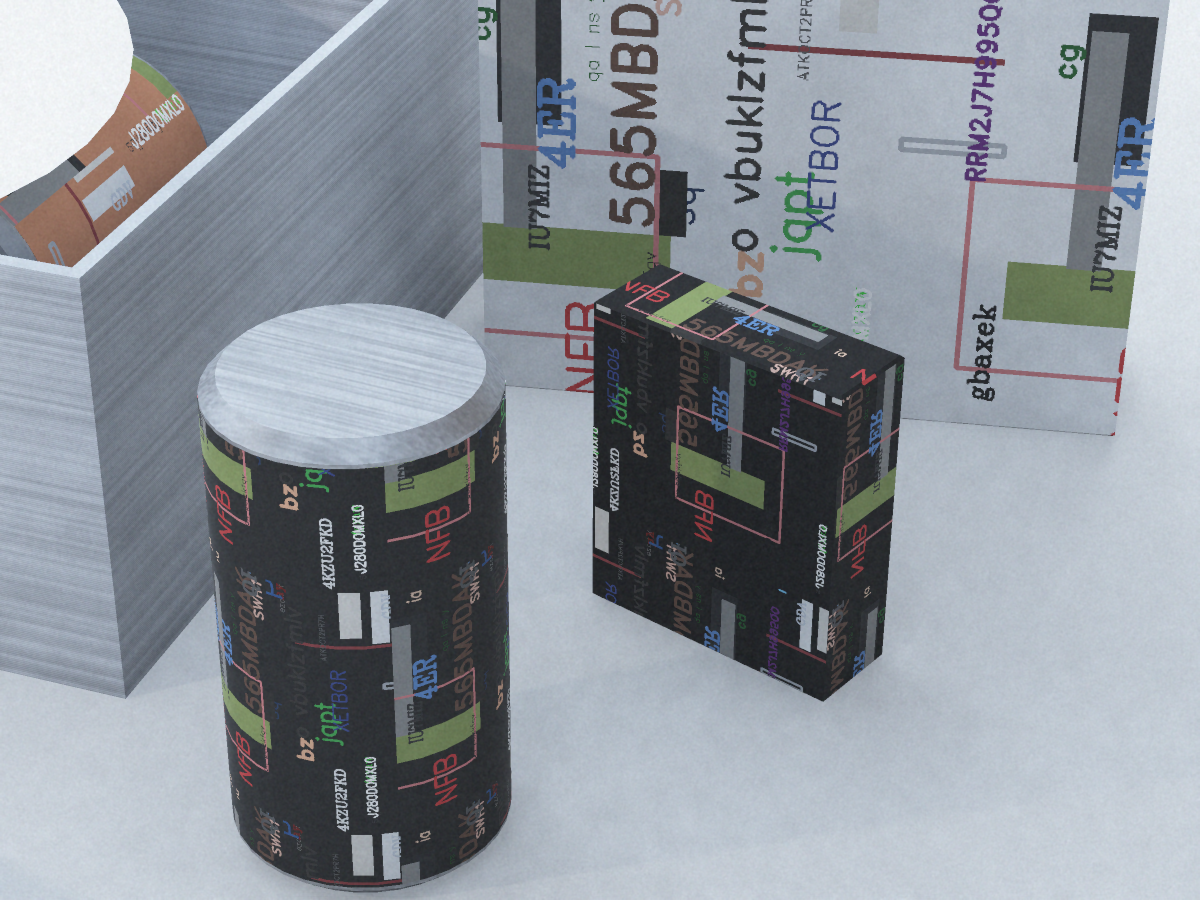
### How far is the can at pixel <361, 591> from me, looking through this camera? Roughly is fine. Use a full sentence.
From the lens, the can at pixel <361, 591> is about 56 cm away.

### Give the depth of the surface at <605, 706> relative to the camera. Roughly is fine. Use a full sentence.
The depth of the surface at <605, 706> is 67 cm.

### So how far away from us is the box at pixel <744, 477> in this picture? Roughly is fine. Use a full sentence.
The range from the camera to the box at pixel <744, 477> is 65 cm.

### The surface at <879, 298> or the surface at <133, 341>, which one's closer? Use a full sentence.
For the surface at <133, 341> versus the surface at <879, 298>, closer to the camera is the surface at <133, 341>.

